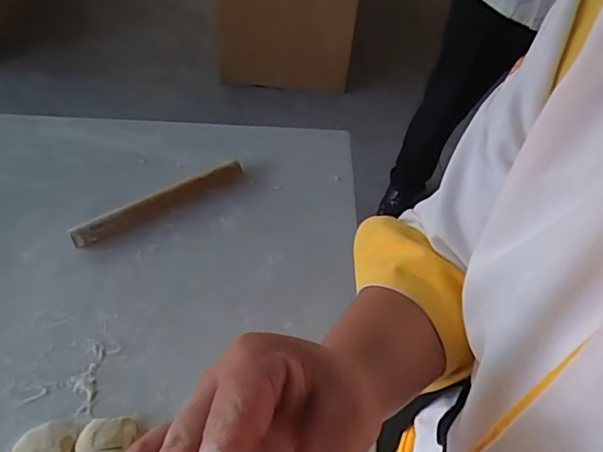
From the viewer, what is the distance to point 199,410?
196mm

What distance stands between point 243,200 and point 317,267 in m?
0.15

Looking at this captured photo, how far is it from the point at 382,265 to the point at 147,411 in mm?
315

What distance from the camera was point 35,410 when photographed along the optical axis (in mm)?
518

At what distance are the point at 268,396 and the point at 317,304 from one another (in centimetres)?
44.6

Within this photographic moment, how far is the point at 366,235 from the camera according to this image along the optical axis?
16.64 inches

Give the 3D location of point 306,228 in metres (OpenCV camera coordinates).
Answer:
(0.007, 0.004, 0.713)

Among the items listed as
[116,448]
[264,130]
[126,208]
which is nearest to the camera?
[116,448]

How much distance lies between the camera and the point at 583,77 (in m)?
0.23

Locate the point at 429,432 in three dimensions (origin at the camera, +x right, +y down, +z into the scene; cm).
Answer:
(9.9, 16.0, 39.4)

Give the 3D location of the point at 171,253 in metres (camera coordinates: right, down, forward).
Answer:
(-0.170, 0.036, 0.656)

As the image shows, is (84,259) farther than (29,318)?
Yes

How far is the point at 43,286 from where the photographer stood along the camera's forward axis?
612mm

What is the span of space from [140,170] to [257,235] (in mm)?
220

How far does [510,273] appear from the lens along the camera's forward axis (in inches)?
9.96

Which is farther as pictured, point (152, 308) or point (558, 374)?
point (152, 308)

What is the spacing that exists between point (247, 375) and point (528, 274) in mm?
138

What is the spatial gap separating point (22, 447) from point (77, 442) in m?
0.05

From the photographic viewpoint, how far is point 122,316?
59.2 cm

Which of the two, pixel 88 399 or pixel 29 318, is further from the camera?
pixel 29 318

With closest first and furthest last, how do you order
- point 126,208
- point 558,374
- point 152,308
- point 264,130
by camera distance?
point 558,374, point 152,308, point 126,208, point 264,130

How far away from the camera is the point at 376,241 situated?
0.41 meters

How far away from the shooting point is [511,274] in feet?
0.82
